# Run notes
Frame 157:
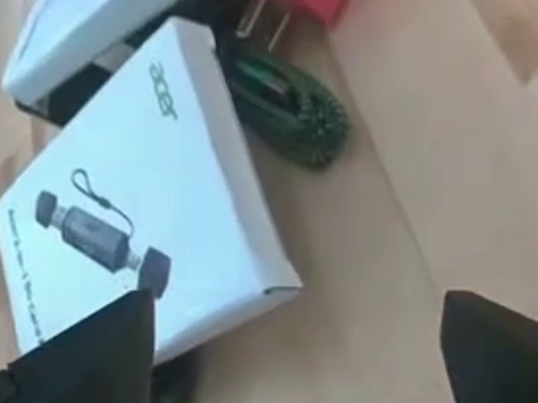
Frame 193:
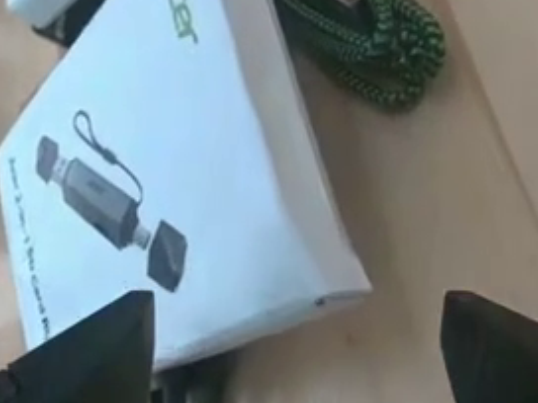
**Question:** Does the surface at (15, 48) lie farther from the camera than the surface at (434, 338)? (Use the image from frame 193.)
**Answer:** yes

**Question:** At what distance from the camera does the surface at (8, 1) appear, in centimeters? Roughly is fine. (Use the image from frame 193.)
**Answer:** roughly 21 cm

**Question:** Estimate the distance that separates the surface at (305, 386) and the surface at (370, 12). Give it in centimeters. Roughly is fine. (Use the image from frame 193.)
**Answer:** roughly 9 cm

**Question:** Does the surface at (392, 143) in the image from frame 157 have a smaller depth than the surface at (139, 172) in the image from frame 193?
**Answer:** no

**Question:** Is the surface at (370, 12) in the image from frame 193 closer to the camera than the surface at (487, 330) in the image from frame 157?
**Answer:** no

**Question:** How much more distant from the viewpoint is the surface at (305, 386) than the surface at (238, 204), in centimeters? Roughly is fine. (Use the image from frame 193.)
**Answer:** roughly 4 cm

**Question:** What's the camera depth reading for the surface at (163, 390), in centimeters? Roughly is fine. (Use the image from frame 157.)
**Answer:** roughly 21 cm

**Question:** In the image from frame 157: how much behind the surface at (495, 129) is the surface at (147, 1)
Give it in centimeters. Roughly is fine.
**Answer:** roughly 5 cm

